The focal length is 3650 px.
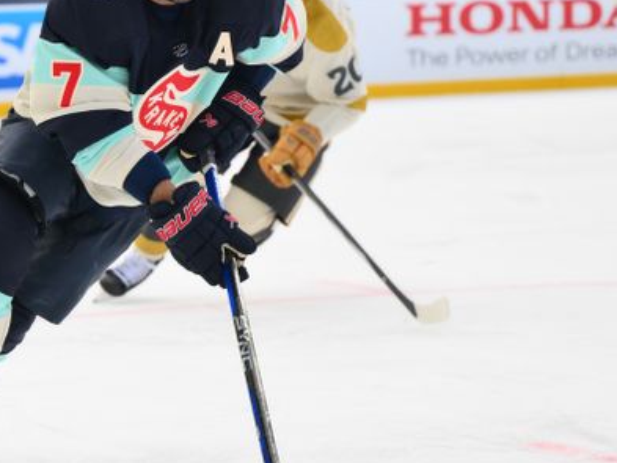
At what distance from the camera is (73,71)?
18.9 ft

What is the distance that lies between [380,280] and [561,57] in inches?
504

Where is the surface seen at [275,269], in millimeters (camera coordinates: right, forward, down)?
(-100, 11073, 114)

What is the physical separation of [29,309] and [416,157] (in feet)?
33.8

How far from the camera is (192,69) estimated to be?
5979mm

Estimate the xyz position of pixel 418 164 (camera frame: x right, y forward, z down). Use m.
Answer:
(0.48, 16.08, -0.30)

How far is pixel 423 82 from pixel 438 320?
13006mm

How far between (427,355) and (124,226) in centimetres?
218

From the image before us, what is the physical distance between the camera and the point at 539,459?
255 inches

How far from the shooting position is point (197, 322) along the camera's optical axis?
932 centimetres

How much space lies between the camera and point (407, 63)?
22.0 meters

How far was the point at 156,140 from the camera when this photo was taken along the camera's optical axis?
238 inches

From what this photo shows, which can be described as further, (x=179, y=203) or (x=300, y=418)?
(x=300, y=418)

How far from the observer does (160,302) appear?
999 cm

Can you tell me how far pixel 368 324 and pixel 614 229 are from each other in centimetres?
310

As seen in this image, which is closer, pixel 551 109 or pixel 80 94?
pixel 80 94

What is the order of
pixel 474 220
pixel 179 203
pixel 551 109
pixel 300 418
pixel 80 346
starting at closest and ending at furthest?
pixel 179 203 → pixel 300 418 → pixel 80 346 → pixel 474 220 → pixel 551 109

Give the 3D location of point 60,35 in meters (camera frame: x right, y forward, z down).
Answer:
(-0.39, 5.77, -0.31)

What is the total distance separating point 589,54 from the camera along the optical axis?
74.6ft

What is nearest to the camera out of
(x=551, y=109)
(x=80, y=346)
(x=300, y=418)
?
(x=300, y=418)

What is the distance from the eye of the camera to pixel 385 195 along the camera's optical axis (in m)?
14.2

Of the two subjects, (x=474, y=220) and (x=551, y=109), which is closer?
(x=474, y=220)

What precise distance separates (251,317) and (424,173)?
20.0 feet
